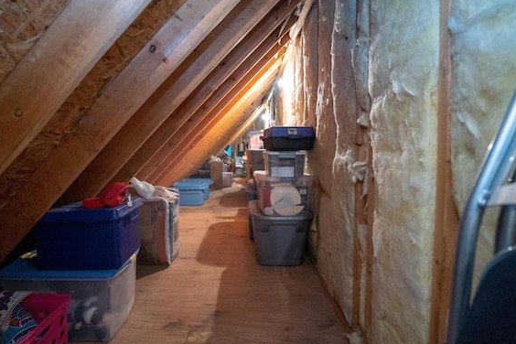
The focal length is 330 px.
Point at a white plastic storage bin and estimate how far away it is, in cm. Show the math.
Pixel: (83, 290)
Opposite edges: (1, 270), (131, 308)
Apparent span = √((131 - 1)² + (308 - 270)²) = 135 px
Physical span ≈ 52.4 cm
Depth = focal length · physical span / apparent span = 330 · 52.4 / 135 = 128.1 cm
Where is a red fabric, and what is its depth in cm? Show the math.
Pixel: (108, 196)
Opposite edges: (83, 206), (129, 186)
Apparent span = √((129 - 83)² + (206 - 186)²) = 50 px
Physical span ≈ 20.7 cm
Depth = focal length · physical span / apparent span = 330 · 20.7 / 50 = 136.6 cm
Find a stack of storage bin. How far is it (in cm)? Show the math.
Pixel: (83, 265)
Opposite edges: (74, 340), (92, 209)
Apparent span = √((92 - 74)² + (340 - 209)²) = 132 px
Physical span ≈ 52.5 cm
Depth = focal length · physical span / apparent span = 330 · 52.5 / 132 = 131.2 cm
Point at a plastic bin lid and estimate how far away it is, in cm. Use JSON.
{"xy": [35, 273], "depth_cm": 126.0}
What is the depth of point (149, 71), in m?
1.172
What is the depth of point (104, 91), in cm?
116.7
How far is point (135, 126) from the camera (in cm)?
144.1
